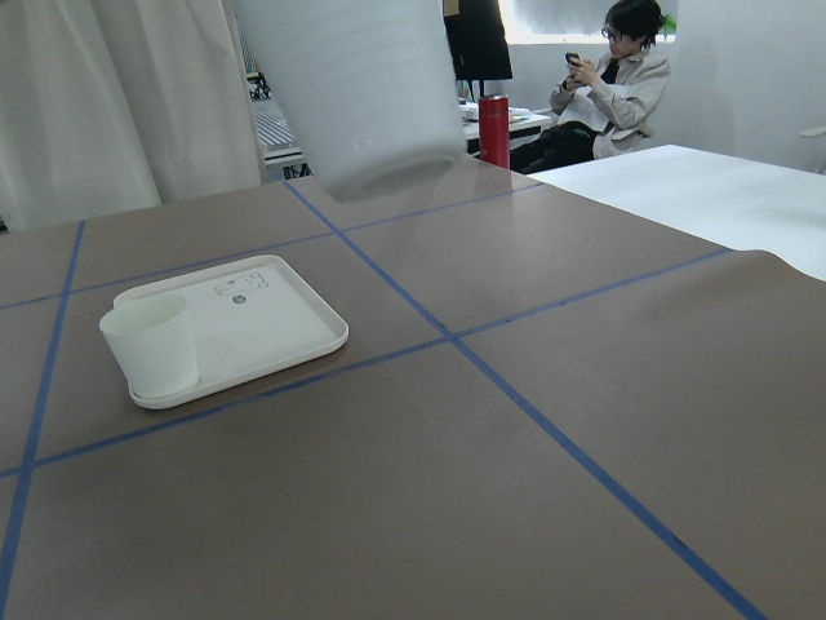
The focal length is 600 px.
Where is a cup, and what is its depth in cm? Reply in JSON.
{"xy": [147, 332], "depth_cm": 52.0}
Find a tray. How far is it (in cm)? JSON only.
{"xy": [260, 319], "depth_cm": 70.2}
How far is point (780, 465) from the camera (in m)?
0.418
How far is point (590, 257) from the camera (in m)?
0.770
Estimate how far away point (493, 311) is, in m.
0.665
